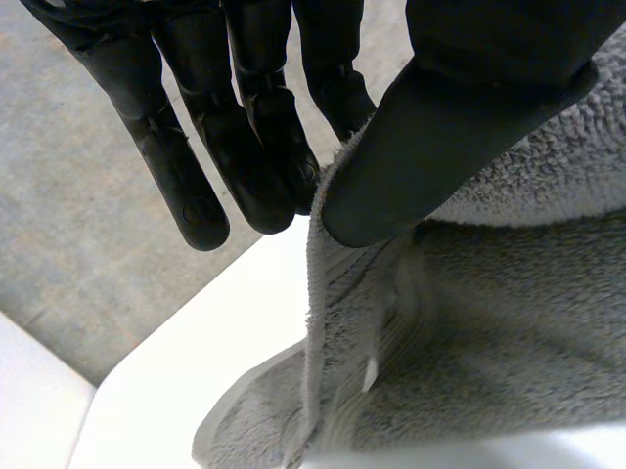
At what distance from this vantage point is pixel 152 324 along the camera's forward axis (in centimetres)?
63.2

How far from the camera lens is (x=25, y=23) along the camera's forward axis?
0.52 m

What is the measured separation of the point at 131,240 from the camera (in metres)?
0.60

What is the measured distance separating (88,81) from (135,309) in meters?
0.35

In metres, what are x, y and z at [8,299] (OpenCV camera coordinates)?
(-0.449, 0.091, 0.558)

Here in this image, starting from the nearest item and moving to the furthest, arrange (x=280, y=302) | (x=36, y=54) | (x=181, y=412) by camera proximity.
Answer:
(x=181, y=412), (x=280, y=302), (x=36, y=54)

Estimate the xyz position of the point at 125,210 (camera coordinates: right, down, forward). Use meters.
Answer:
(-0.294, -0.043, 0.597)

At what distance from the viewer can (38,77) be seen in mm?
535

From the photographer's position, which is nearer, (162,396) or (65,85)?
(162,396)

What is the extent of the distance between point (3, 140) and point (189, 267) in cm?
31.2

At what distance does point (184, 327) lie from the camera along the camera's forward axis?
0.56 m

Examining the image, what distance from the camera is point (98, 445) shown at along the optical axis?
0.43 m

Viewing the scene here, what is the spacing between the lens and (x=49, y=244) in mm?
567

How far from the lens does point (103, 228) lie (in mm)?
589

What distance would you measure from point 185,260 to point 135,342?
6.14 inches

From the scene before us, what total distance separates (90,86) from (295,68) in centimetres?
32.1

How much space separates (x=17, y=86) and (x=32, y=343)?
1.194 ft

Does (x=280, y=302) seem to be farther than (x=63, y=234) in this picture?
No

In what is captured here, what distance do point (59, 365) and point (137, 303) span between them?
0.14 m

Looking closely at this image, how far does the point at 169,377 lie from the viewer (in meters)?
0.46

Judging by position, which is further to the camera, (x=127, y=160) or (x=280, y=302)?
(x=127, y=160)

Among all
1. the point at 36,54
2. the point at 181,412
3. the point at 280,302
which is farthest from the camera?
the point at 36,54

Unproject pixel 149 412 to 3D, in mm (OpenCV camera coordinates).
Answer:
(-182, 194, 421)
